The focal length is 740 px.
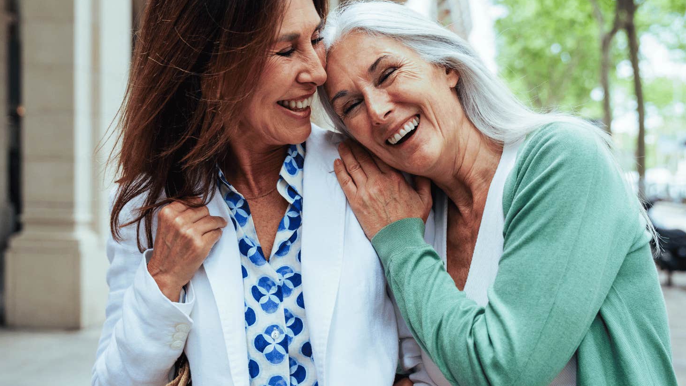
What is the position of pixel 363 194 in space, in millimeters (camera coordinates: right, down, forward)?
(57, 5, 1986)

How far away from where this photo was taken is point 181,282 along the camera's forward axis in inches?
71.6

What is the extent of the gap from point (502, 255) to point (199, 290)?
0.75m

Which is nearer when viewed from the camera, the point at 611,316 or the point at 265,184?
the point at 611,316

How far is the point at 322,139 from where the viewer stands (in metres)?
2.16

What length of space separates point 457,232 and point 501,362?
1.83 feet

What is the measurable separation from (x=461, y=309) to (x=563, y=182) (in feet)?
1.23

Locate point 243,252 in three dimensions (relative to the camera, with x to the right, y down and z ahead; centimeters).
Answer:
(-26, 15, 195)

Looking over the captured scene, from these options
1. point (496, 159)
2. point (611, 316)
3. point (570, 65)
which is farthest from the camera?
point (570, 65)

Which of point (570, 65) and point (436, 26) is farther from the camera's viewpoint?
point (570, 65)

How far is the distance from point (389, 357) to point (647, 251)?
70cm

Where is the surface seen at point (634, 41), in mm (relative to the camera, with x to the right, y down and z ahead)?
(6160, -3190, 15200)

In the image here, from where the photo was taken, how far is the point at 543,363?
1597mm

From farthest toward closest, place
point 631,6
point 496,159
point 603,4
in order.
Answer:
point 603,4 → point 631,6 → point 496,159

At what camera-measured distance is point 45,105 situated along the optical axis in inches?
284

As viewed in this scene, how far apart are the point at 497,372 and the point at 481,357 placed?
0.15 feet

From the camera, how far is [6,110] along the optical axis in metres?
15.7

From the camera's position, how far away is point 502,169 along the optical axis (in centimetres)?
192

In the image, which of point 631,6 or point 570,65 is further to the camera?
point 570,65

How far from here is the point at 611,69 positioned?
33.5 m

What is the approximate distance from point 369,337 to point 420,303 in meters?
0.19

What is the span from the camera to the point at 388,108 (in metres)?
1.95

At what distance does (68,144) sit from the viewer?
23.5 feet
